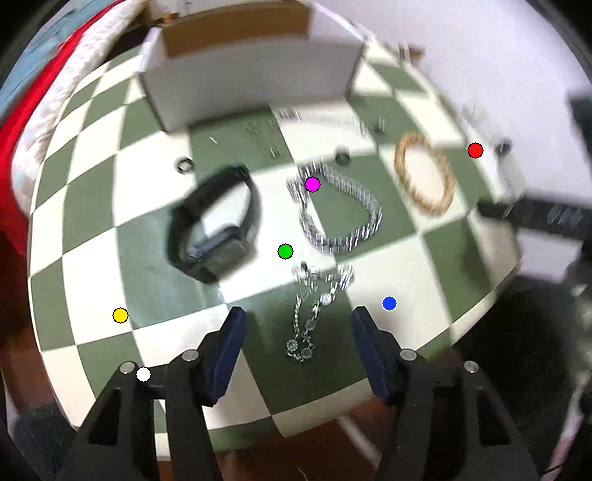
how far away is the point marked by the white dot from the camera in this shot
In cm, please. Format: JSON {"value_cm": 6.4}
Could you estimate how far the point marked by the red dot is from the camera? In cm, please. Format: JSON {"value_cm": 20.1}
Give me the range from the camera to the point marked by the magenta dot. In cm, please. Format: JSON {"value_cm": 15.7}
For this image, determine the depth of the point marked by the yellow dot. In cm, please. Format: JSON {"value_cm": 11.9}
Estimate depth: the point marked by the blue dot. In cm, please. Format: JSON {"value_cm": 14.4}
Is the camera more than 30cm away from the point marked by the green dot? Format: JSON {"value": false}
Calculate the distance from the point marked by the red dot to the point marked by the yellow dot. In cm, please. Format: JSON {"value_cm": 40.0}
